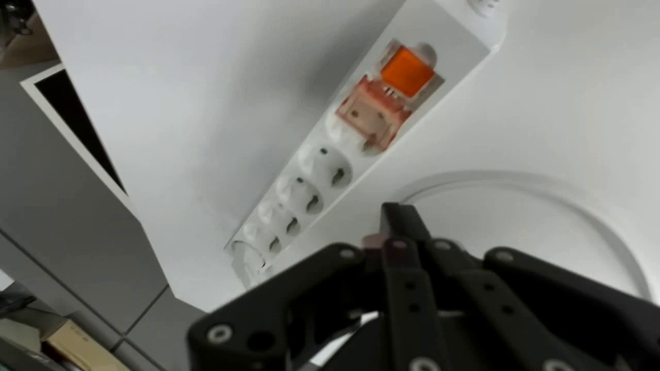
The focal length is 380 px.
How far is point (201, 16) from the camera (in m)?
0.27
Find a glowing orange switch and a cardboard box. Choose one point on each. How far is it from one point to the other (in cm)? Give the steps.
Glowing orange switch: pixel (406, 73), depth ≈ 19.0 cm
Cardboard box: pixel (67, 340), depth ≈ 91.1 cm
Difference in the image plane ≈ 79.7 cm
Depth difference = 91.1 - 19.0 = 72.1 cm
Straight-line distance = √(difference in the image plane² + depth difference²) = √(79.7² + 72.1²) = 107.5 cm
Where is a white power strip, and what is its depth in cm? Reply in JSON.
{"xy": [443, 26], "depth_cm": 16.7}
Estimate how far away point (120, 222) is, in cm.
101.0
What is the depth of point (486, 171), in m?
0.25
